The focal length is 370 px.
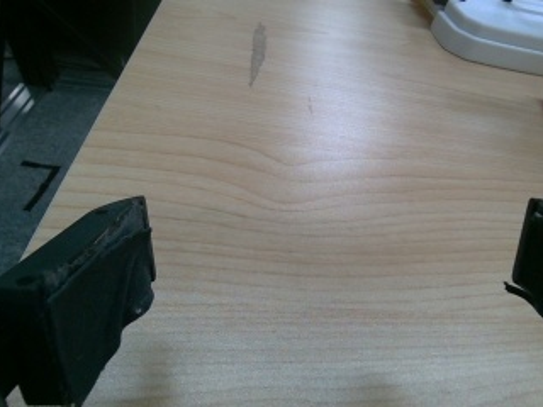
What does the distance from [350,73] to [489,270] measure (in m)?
0.155

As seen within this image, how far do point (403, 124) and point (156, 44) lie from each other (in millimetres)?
156

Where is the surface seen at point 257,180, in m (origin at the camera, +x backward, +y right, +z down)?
(-0.161, -0.006, -0.010)

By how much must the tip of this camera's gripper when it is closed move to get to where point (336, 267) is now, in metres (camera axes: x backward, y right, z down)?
(-0.023, 0.007, 0.016)

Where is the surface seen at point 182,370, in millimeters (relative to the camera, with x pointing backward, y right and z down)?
(-105, -25, 47)

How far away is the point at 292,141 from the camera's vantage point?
18.3 cm

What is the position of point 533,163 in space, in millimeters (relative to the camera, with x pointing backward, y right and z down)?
(-202, 152, -23)

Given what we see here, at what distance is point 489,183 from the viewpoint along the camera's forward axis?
0.183 metres

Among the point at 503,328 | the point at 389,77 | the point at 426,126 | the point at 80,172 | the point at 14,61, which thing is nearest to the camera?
the point at 503,328

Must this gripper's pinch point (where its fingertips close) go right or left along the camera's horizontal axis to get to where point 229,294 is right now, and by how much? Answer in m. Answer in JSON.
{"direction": "left", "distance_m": 0.031}

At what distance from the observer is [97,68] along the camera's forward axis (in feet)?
4.267

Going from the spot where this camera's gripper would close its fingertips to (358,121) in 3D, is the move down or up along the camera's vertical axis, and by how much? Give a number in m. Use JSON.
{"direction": "up", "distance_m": 0.054}

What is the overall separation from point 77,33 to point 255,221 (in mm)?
1182

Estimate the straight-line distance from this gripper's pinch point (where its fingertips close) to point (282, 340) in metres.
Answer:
0.038

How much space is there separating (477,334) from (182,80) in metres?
0.185

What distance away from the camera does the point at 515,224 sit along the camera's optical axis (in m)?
0.165

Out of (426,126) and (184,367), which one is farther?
(426,126)

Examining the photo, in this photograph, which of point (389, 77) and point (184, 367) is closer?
point (184, 367)

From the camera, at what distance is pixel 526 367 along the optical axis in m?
0.118

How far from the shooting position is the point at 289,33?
0.270m

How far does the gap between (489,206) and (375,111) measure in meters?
0.083

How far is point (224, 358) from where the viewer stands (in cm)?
10.9

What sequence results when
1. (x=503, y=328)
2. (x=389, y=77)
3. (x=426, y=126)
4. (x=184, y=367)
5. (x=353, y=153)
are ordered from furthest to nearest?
(x=389, y=77)
(x=426, y=126)
(x=353, y=153)
(x=503, y=328)
(x=184, y=367)

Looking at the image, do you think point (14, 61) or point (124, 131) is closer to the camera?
point (124, 131)

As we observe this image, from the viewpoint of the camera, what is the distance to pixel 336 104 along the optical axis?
213mm

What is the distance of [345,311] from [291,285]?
20mm

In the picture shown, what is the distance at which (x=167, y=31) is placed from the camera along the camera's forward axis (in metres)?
0.243
